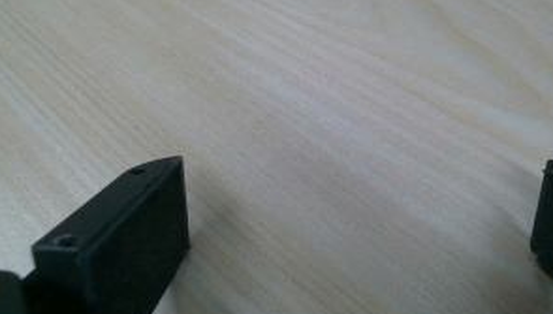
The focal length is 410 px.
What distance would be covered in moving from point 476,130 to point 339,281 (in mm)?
57

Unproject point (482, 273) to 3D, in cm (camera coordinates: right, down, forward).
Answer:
(4.8, 2.7, 9.2)

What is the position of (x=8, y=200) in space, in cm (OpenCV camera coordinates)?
(-6.8, 1.1, 11.3)

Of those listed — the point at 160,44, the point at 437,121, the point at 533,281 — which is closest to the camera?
the point at 533,281

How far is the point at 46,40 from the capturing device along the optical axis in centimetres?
13.8

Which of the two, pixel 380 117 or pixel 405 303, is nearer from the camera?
pixel 405 303

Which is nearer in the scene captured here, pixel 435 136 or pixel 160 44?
pixel 435 136

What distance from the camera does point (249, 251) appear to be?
0.10 metres

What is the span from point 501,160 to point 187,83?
0.302 feet

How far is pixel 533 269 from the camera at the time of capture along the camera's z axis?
0.298 ft

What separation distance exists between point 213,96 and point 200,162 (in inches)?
0.85

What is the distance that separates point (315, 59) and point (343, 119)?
23 mm

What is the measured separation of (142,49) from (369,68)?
2.82 inches

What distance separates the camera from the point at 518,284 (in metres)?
0.09

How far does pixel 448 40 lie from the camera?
0.12m

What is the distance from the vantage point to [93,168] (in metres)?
0.12

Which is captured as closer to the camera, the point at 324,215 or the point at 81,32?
the point at 324,215

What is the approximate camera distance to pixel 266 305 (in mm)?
94

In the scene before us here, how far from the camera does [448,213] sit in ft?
0.33

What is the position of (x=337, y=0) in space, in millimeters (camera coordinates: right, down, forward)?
(21, -53, 136)

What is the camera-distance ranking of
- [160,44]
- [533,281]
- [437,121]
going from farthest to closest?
[160,44]
[437,121]
[533,281]

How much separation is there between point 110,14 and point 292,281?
4.23 inches

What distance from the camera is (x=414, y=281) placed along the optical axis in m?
0.09
